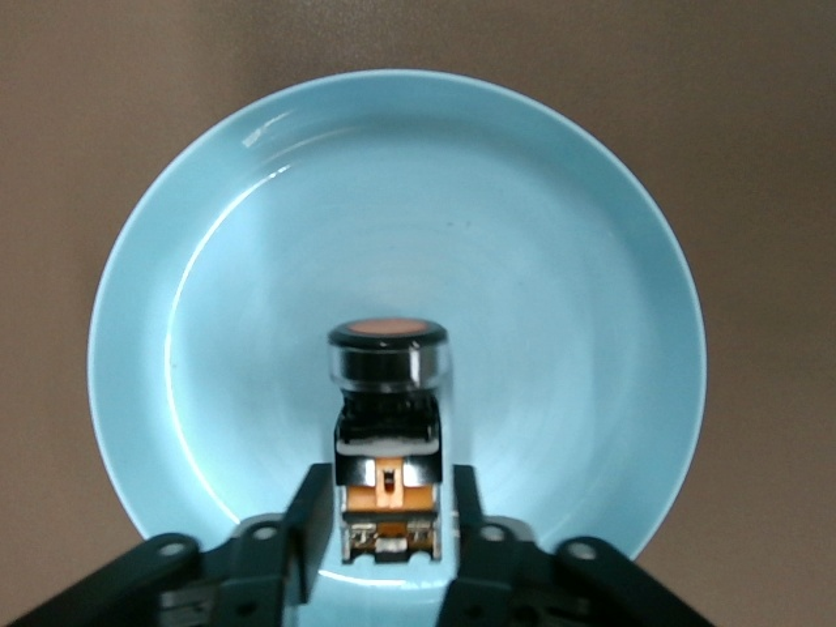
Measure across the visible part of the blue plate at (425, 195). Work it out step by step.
Actual span ≈ 17.9 cm
Edge pixels: (95, 304), (700, 316)
Apparent span = √((700 - 95)² + (316 - 304)²) = 605 px
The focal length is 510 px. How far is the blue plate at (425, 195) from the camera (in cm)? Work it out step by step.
Distance = focal length × actual span / apparent span = 510 × 17.9 / 605 = 15.1 cm
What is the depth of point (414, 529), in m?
0.138
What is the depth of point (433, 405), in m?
0.140
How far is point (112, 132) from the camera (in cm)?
15.7
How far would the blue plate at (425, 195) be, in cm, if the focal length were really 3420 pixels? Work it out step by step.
Distance = focal length × actual span / apparent span = 3420 × 17.9 / 605 = 101.2 cm
